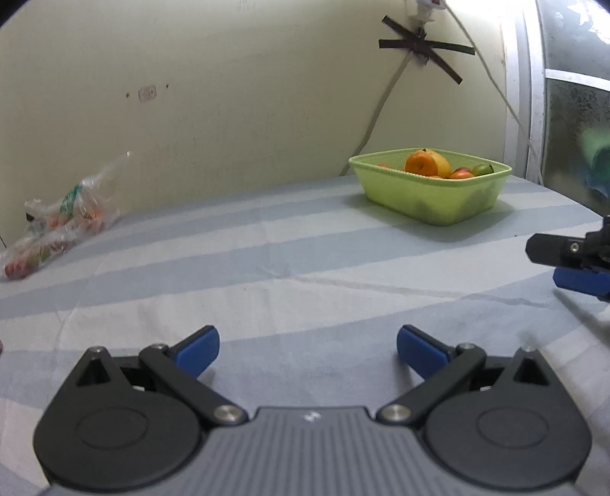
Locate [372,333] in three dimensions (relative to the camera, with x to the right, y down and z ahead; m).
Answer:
(0.035, 0.042, 0.158)

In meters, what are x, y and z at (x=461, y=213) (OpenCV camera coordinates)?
(0.152, -0.048, 0.256)

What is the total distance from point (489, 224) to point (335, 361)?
22.9 centimetres

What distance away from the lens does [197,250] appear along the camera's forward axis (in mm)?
275

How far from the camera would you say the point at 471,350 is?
0.290 feet

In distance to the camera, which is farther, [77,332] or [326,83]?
[326,83]

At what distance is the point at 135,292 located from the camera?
0.217 m

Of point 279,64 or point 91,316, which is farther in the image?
point 279,64

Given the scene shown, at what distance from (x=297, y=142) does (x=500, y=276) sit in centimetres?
38.2

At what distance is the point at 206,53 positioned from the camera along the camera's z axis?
341 mm

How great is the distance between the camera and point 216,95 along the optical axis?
38.4cm

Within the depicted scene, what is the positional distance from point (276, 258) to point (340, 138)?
0.311 m

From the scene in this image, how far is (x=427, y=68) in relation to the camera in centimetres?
40.9

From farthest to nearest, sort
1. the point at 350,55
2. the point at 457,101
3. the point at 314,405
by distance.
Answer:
the point at 457,101
the point at 350,55
the point at 314,405

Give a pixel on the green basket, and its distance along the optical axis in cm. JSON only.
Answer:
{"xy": [431, 198], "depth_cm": 24.4}

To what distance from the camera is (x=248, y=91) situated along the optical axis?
1.285 ft

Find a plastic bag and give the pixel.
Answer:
[57,221]

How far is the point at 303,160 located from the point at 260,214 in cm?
17.9

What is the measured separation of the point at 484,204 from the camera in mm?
274

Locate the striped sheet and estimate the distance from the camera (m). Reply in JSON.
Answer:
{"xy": [267, 275], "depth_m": 0.222}
